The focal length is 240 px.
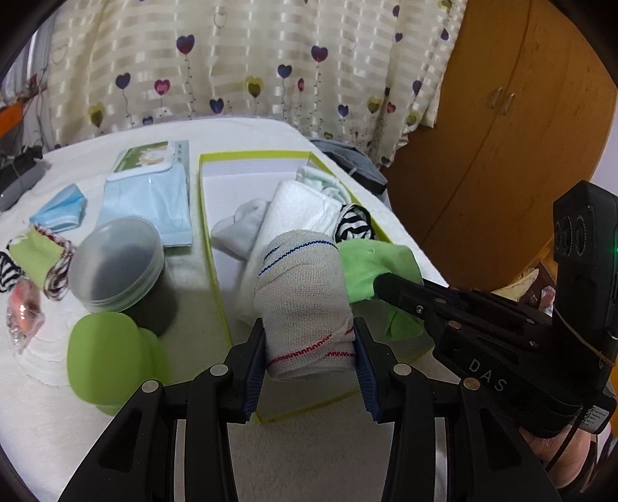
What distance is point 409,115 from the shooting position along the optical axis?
737mm

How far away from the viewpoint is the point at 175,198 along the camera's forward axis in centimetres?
16.0

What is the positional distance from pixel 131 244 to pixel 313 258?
111 millimetres

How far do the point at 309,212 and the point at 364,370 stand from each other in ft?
0.36

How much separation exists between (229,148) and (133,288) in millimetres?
311

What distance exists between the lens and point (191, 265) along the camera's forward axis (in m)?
0.18

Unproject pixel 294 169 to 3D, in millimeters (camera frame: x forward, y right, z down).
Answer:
(312, -19, -128)

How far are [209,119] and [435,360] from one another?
574 mm

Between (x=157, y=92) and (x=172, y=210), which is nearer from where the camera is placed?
(x=172, y=210)

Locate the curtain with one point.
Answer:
(247, 58)

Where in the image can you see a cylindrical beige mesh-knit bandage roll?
(305, 294)

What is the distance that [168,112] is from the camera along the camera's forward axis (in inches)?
19.51

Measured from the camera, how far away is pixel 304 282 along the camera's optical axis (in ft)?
0.34

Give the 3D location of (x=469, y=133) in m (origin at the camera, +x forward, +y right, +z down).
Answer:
(0.634, 0.595, -0.475)

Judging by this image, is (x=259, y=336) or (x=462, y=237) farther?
(x=462, y=237)

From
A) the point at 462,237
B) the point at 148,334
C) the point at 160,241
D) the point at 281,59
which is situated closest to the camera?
the point at 148,334

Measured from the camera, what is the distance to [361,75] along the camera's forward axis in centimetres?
64.1

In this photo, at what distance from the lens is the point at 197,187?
0.818 ft

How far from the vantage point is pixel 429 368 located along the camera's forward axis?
16.6 centimetres
